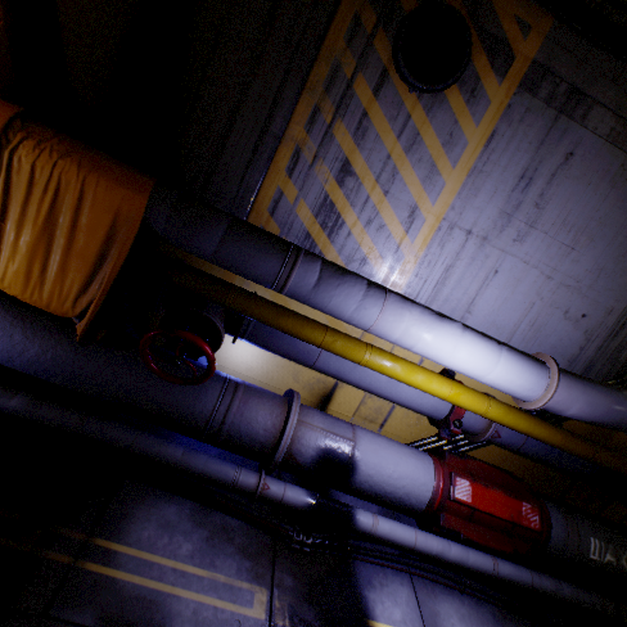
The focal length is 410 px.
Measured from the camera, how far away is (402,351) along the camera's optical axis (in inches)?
214

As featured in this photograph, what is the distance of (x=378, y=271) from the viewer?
5049mm

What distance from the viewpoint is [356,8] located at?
4076 mm

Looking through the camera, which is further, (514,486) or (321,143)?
(514,486)

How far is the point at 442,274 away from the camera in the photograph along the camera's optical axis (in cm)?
509

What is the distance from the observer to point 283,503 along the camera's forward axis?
13.4 feet

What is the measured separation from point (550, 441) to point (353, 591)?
2704 millimetres

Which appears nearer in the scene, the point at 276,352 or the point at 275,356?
the point at 276,352

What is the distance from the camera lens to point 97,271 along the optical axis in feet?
12.2

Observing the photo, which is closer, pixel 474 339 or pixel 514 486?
pixel 474 339

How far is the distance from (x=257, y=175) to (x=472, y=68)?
259cm

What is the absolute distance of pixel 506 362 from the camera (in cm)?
419

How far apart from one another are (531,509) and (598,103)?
4.74 metres

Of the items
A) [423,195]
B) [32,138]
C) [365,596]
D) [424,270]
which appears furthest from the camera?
[424,270]

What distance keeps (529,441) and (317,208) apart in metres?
3.86

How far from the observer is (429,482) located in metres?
4.69

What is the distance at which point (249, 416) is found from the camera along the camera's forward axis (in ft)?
14.1

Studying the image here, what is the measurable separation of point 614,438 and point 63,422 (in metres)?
7.09

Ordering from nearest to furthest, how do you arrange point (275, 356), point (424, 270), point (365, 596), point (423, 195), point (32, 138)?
point (32, 138) → point (365, 596) → point (423, 195) → point (424, 270) → point (275, 356)

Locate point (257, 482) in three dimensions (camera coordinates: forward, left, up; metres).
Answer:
(4.05, 0.54, -1.62)

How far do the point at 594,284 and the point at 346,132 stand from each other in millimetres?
3696

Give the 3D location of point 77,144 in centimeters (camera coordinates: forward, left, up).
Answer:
(347, 200, 144)

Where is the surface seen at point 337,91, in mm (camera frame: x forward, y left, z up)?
(4339, -258, 2397)
